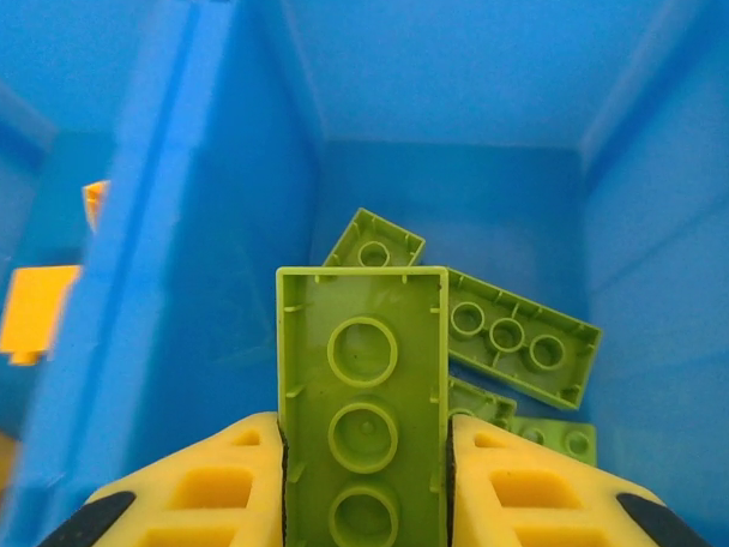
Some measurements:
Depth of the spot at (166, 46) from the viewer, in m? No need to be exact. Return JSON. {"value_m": 0.12}
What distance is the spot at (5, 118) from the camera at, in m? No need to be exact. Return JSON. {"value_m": 0.23}
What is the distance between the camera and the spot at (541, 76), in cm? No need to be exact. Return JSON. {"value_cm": 18}
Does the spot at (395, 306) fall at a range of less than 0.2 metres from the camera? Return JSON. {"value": true}
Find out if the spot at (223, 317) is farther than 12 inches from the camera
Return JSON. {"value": false}
